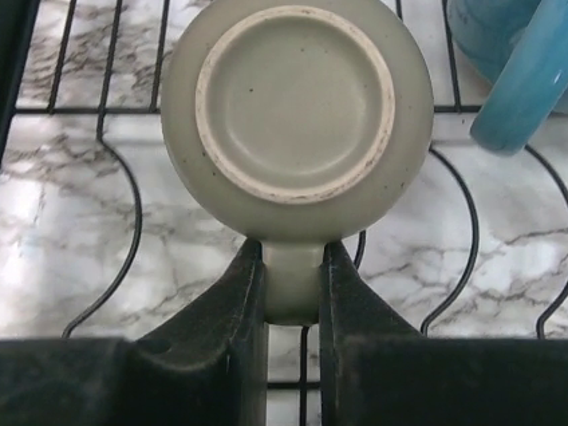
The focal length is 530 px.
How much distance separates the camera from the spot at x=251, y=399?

Approx. 88 mm.

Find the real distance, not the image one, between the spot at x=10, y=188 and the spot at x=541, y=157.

Approx. 203 mm.

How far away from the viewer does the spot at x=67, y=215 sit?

Approx. 200 mm.

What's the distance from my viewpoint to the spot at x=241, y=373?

Approx. 78 mm.

